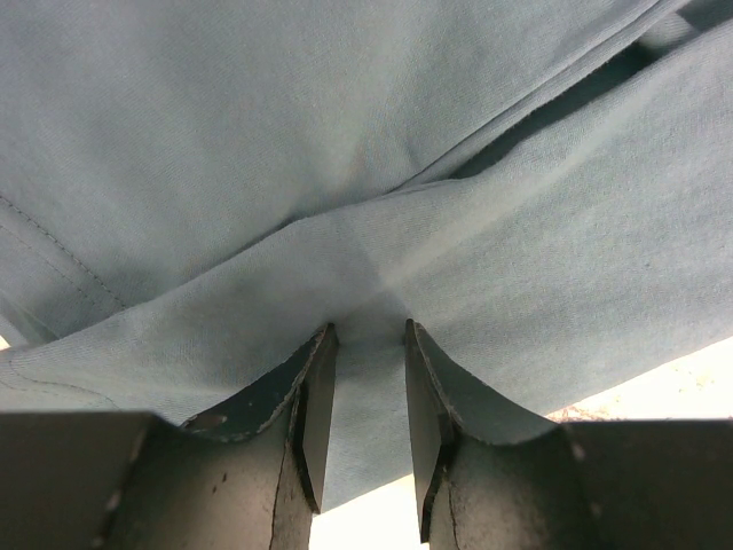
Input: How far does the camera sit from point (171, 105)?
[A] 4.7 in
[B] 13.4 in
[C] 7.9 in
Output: [A]
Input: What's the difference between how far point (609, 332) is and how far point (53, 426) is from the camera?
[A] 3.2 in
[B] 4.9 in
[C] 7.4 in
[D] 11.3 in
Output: [B]
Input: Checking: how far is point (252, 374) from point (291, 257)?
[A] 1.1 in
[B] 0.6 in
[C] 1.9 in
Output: [C]
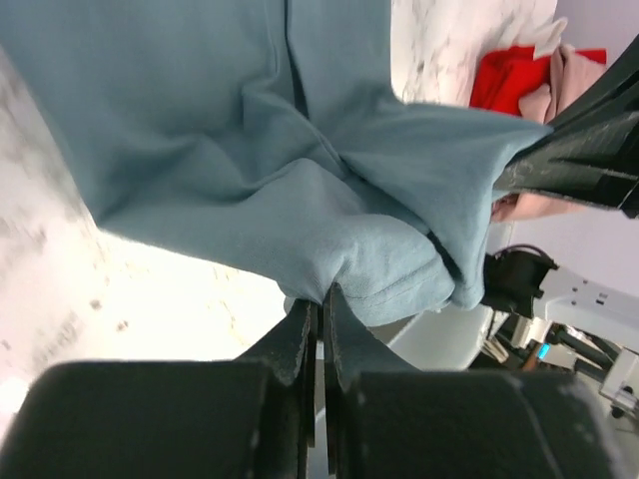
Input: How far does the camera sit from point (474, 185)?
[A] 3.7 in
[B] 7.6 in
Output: [B]
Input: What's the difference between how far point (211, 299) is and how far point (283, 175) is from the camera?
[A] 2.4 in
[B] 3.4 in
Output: [B]
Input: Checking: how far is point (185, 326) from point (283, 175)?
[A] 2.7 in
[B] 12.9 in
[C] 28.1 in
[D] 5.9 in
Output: [D]
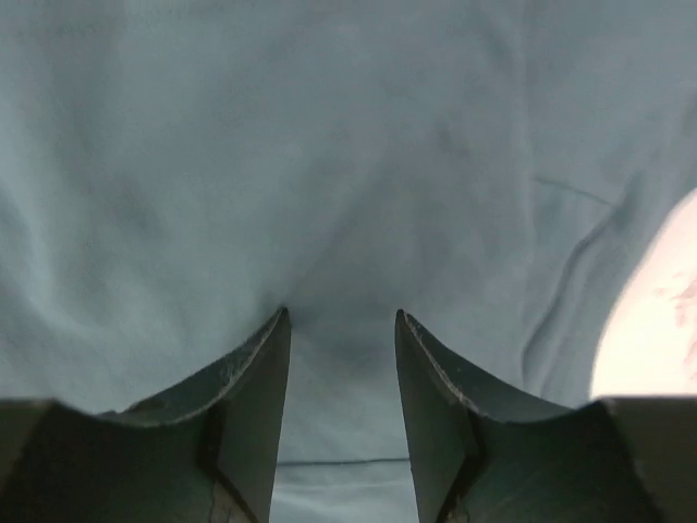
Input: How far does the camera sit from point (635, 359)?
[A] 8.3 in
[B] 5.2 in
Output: [A]
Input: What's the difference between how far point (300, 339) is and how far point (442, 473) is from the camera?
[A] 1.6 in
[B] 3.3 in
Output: [B]
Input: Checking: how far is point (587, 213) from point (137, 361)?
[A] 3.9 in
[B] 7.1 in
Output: [B]
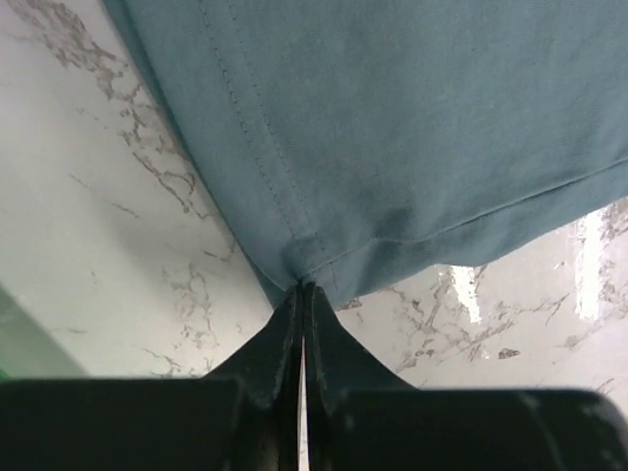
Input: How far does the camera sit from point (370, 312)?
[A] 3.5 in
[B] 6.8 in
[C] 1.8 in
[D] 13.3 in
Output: [B]
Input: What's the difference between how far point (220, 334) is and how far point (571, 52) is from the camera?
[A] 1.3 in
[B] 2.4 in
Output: [A]
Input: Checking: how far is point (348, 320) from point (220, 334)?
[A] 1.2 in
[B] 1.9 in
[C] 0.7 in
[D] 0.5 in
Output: [B]
